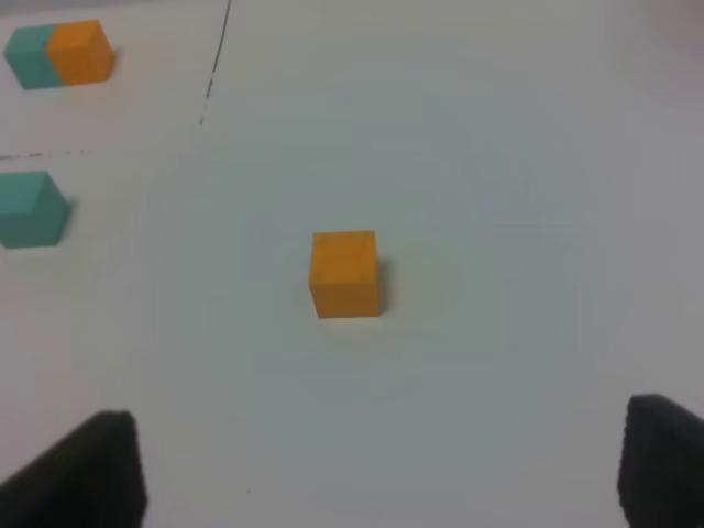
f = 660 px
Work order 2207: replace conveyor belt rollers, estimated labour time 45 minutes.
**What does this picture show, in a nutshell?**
It shows a few coloured blocks on a pale surface, seen from above between two dark gripper fingers.

**Which sits closer to the camera, the surface at 690,204 or the orange cube located at 343,274, in this frame? Answer in a sentence.**
In the depth comparison of the surface at 690,204 and the orange cube located at 343,274, the closer one is the orange cube located at 343,274.

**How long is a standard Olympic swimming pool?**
A standard Olympic swimming pool is 50 metres long.

**What is the true 3D distance from the surface at 210,297 to the orange cube located at 343,274? Answer in a sentence.**
Measured point to point, the surface at 210,297 and the orange cube located at 343,274 are 0.106 meters apart.

**Give me the depth of the surface at 210,297. Answer in a sentence.**
The camera is separated from the surface at 210,297 by 0.455 meters.

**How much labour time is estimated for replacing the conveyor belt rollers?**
The estimated labour time is 45 minutes.

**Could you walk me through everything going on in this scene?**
A camera looks down at a pale, smooth surface with a few orange and teal blocks resting on it. One block sits alone near the middle, while the others are over on the left side, and some thin dark lines mark the surface at the upper left. Two dark, blurry shapes, likely the gripper's fingers, poke in at the lower corners.

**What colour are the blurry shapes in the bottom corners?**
They are black.

**Estimate the distance from the camera to the surface at 293,109. Answer in a sentence.**
From the viewpoint of this photo, the surface at 293,109 is 0.579 meters away.

